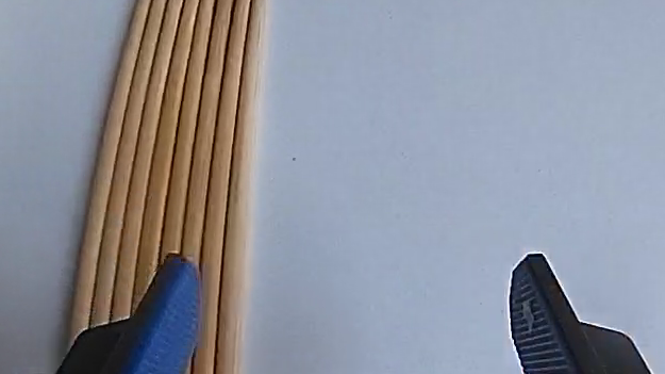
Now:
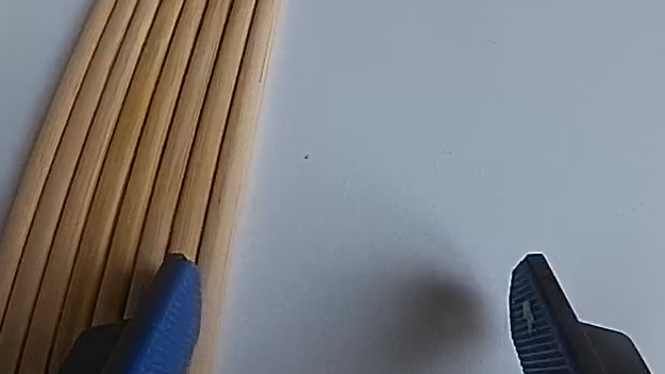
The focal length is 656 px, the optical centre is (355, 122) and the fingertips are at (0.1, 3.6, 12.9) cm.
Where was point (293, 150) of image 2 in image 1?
[284, 158]
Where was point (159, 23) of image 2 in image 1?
[173, 70]
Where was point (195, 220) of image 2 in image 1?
[217, 236]
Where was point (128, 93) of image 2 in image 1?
[157, 133]
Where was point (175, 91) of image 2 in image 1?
[192, 127]
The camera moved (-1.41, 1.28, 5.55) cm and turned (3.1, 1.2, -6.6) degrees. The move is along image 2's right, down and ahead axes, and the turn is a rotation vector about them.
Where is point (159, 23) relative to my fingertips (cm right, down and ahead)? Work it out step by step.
Same point in image 1: (173, 70)
Lens distortion: small
With the camera's turn undone = (173, 70) rotated by (-3.1, -1.2, 6.6) degrees = (164, 84)
Parallax in y = 84 - 23 = 61 px
Pixels from centre = 84 - 122 = -38 px
Depth = (focal length * move down - pixels from centre * move ahead) / parallax = (656 * 1.28 - (-38) * 5.55) / 61 = (839.68 - (-210.9)) / 61 = 1050.58 / 61 = 17.2 cm
Right of the camera ~ -5.4 cm
Down from the camera ~ -2.7 cm
Offset = (right, down, depth) - fingertips = (-5.4, -2.7, 17.2) - (0.1, 3.6, 12.9) = (-5.5, -6.3, 4.3) cm
Would closing now pinch that exact spot? no
